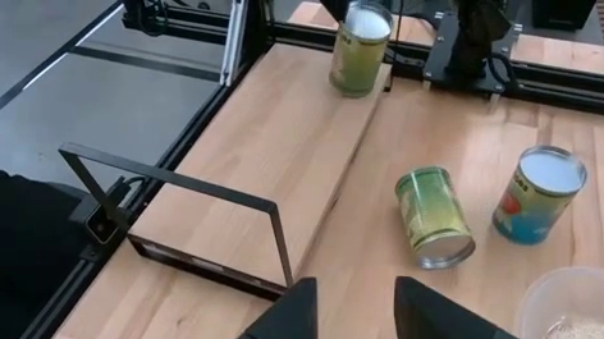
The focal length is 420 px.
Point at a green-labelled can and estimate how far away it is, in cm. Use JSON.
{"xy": [440, 238], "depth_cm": 42.4}
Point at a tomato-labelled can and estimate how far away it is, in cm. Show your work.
Position in the image: (545, 184)
Edge pixels: (505, 236), (566, 151)
Apparent size = √((566 - 505)² + (236 - 151)²) = 105 px
Real size ≈ 11.3 cm
Distance from the camera = focal length × real size / apparent size = 420 × 11.3 / 105 = 45.2 cm
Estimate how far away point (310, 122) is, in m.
0.557
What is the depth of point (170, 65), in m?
2.083
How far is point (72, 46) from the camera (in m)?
2.208
